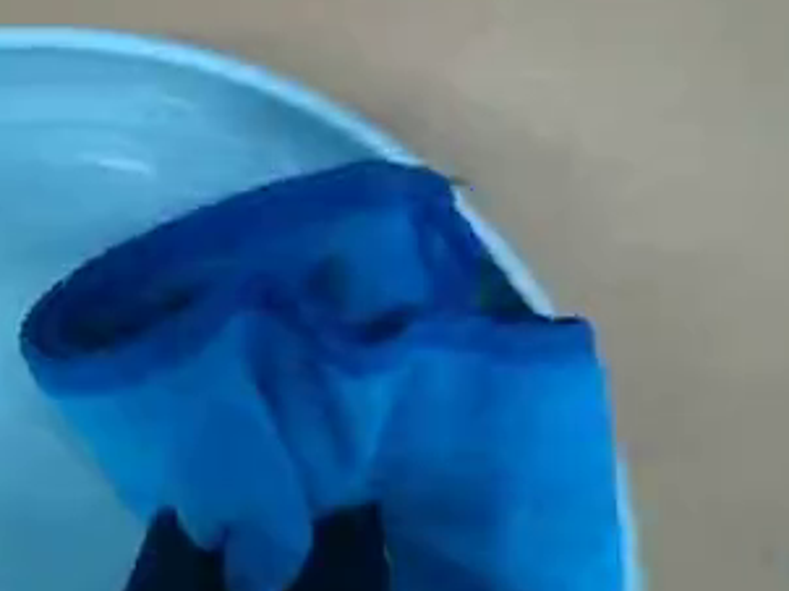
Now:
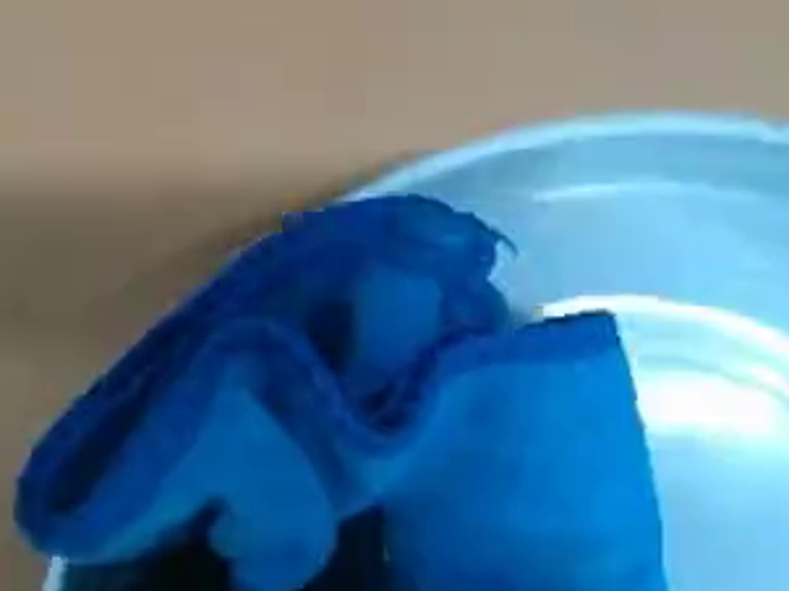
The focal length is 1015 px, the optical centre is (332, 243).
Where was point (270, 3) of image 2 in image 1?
out of view
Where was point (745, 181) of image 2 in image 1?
[92, 87]
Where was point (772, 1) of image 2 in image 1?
out of view
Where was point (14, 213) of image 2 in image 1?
out of view
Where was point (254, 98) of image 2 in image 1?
out of view
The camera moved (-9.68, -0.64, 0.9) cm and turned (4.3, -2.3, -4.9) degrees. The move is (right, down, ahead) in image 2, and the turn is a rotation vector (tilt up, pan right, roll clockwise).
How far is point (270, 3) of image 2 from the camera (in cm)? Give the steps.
In image 1: out of view, so can't triangulate
Depth by eye: about 17.8 cm
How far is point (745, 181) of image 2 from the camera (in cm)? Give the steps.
In image 1: (92, 87)
Lens distortion: small
Corrected for the turn = (92, 87) rotated by (-4.3, 2.3, 4.9) degrees = (147, 147)
Shift in x = 147 - 745 = -598 px
Pixels from centre = 147 - 332 = -185 px
Depth = (focal length * move right - pixels from centre * move ahead) / shift = (1015 * (-9.68) - (-185) * 0.9) / (-598) = (-9825.2 - (-166.5)) / (-598) = -9658.7 / (-598) = 16.2 cm
